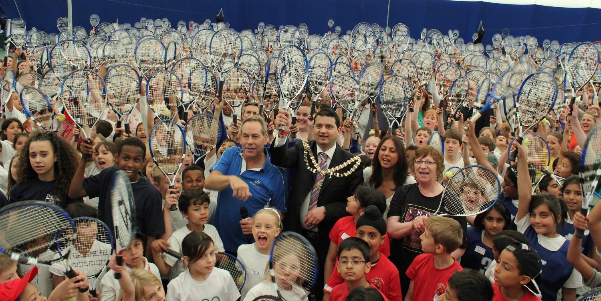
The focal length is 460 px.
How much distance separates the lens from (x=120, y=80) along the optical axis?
6.07 meters

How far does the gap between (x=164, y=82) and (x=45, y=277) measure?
3143 mm

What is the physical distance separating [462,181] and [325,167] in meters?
1.24

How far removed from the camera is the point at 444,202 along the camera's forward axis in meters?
3.97

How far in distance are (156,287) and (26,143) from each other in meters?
1.91

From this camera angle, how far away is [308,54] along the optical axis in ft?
34.0

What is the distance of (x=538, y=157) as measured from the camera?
5301 millimetres

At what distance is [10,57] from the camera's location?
1027 centimetres

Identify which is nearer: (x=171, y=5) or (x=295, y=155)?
(x=295, y=155)

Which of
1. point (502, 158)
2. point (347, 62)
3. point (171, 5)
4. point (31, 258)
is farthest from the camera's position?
point (171, 5)

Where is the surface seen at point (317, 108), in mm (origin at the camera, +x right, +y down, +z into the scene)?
(245, -617, 6820)

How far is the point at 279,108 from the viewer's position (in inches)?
238

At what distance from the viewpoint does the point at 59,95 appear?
5.74m

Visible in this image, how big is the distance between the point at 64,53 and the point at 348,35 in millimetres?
12301

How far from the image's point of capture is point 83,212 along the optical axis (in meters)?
3.85

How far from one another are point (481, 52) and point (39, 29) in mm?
20142

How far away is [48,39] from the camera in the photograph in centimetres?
1722

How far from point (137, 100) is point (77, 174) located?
192 cm

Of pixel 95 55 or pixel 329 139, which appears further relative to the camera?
pixel 95 55

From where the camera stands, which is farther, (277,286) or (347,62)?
(347,62)

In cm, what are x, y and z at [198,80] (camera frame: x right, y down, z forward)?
(-148, -101, 673)

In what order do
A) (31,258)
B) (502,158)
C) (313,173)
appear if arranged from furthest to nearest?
1. (502,158)
2. (313,173)
3. (31,258)

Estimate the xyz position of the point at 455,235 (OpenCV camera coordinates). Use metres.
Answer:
(1.16, 0.64, 3.47)
